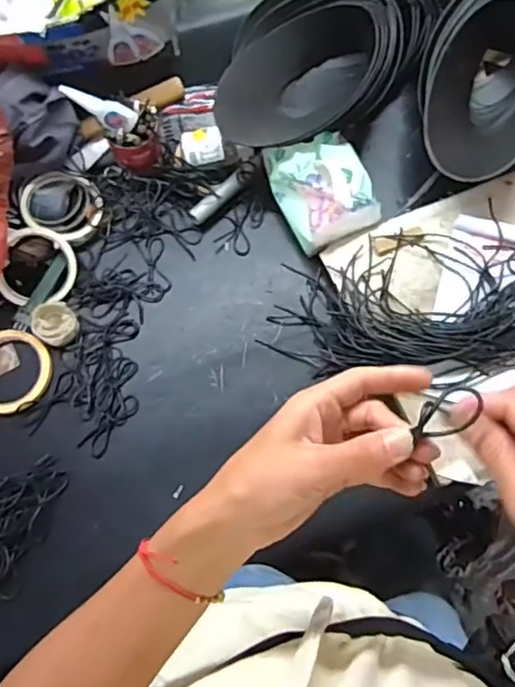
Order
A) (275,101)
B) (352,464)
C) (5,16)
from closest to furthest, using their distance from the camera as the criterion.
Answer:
1. (352,464)
2. (5,16)
3. (275,101)

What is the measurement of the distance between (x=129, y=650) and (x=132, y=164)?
547mm

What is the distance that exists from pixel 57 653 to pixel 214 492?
12.7cm

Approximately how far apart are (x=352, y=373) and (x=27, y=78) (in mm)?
540

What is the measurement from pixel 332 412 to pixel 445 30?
0.58 metres

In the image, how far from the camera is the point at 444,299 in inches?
26.02

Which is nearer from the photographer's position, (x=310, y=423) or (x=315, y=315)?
(x=310, y=423)

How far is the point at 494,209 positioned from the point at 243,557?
1.756 feet

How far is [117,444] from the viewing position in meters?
0.67

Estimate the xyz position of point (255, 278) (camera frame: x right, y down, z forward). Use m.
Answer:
(-0.002, -0.079, 0.717)

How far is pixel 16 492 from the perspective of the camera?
2.132ft

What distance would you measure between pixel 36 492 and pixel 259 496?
0.43 meters

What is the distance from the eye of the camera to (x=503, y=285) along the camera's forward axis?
0.66 metres

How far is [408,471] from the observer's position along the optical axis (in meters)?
0.33

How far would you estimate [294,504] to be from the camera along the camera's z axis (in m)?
0.31

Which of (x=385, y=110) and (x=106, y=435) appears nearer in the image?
(x=106, y=435)

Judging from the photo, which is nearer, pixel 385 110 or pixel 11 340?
pixel 11 340

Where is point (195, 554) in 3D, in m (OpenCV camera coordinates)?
(-0.033, 0.112, 0.324)

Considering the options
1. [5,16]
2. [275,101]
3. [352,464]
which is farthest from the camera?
[275,101]

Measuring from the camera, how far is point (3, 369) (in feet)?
2.30

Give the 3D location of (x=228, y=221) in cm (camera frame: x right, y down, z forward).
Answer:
(-3.6, -15.3, 74.0)

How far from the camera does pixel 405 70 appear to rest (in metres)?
0.72

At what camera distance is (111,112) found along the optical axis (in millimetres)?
669
